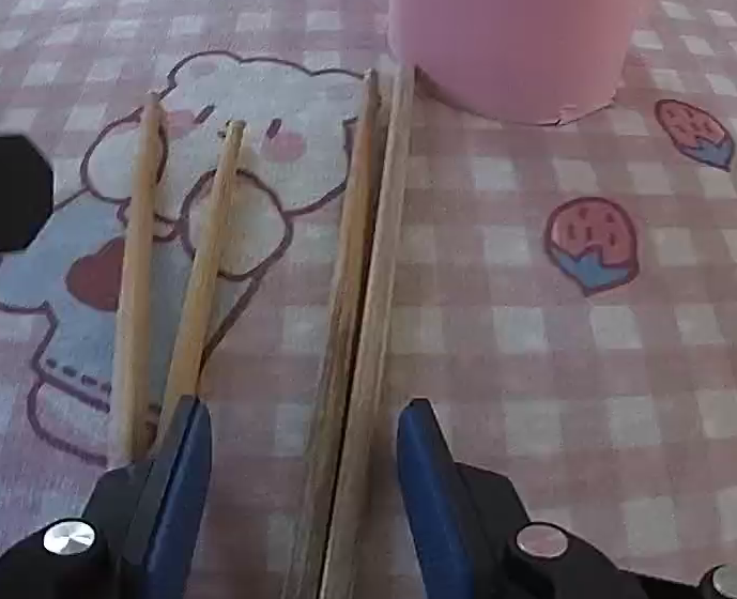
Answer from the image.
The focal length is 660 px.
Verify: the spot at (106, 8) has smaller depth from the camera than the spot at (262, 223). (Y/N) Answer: N.
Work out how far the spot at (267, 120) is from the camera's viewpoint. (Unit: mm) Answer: Roughly 185 mm.
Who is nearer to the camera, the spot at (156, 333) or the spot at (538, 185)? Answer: The spot at (156, 333).
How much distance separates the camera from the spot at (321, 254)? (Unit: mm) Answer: Roughly 159 mm.
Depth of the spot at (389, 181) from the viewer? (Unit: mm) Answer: Roughly 166 mm.
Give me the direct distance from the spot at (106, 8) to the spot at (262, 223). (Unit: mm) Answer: Roughly 128 mm.
